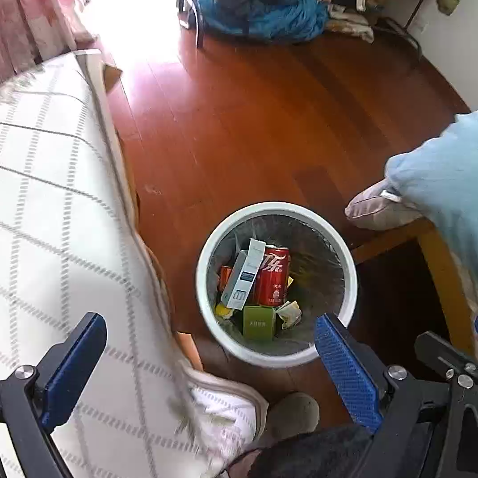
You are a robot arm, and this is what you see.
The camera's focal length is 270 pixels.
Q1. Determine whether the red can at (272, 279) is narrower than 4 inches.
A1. Yes.

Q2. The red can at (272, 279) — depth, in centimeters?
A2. Approx. 48.5 centimeters.

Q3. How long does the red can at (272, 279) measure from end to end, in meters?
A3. Approx. 0.112 meters.

